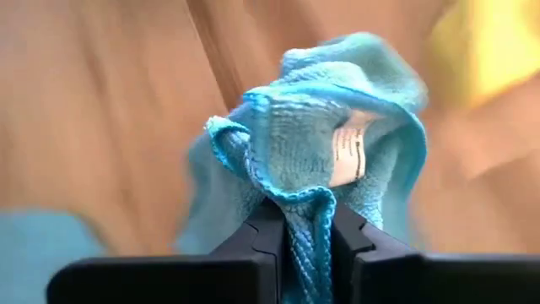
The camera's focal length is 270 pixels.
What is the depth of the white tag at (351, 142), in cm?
9.4
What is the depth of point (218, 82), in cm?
20.2
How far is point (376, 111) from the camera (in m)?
0.10
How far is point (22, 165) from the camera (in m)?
0.22
